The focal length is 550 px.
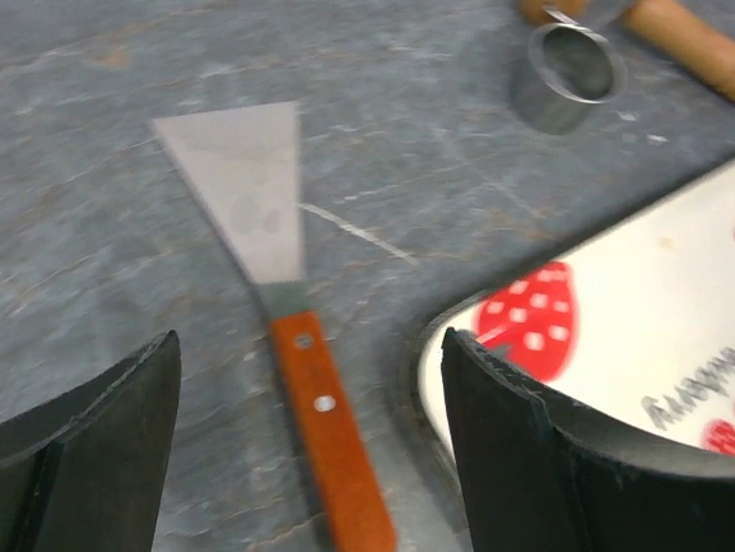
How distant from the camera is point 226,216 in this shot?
0.277 metres

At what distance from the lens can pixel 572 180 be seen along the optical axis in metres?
0.354

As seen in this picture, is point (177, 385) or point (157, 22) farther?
point (157, 22)

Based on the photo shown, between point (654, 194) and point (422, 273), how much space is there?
0.177 meters

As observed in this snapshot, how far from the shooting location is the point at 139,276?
0.254 metres

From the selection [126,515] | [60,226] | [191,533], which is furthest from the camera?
[60,226]

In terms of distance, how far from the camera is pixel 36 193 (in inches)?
9.98

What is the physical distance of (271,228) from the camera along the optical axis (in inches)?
11.13

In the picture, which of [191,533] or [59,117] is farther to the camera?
[59,117]

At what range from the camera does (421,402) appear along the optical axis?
0.262 meters

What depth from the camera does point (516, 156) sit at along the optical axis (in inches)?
13.70

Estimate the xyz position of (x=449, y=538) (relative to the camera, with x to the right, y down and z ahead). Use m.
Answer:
(0.036, 0.119, 0.253)

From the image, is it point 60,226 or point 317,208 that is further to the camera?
point 317,208

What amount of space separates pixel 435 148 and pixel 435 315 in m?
0.104

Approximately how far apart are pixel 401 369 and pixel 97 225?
0.539 ft

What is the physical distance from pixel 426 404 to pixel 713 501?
8.31 inches

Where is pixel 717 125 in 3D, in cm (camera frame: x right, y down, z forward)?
(24.7, -10.7, 41.2)

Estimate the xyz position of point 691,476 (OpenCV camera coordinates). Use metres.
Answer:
(0.033, 0.020, 0.058)

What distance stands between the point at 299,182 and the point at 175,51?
4.17 inches

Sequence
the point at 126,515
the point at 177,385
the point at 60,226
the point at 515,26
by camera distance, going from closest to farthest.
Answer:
1. the point at 126,515
2. the point at 177,385
3. the point at 60,226
4. the point at 515,26

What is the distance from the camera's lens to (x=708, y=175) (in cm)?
37.7

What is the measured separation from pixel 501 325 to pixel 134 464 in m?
0.223

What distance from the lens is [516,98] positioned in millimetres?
358
